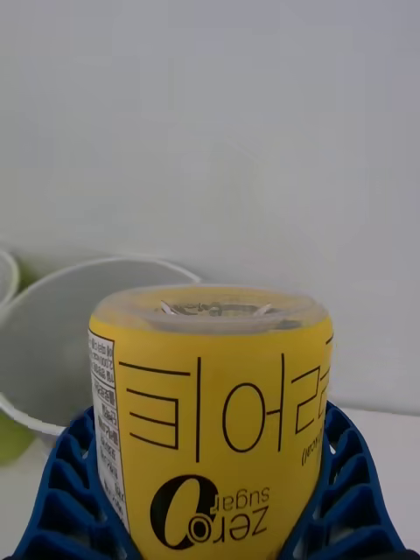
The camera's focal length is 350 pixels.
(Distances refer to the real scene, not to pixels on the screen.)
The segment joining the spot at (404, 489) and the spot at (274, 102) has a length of 466 mm.
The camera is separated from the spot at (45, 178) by 332 mm.
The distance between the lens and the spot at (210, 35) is 249 mm.
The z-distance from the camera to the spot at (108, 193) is 334 mm.
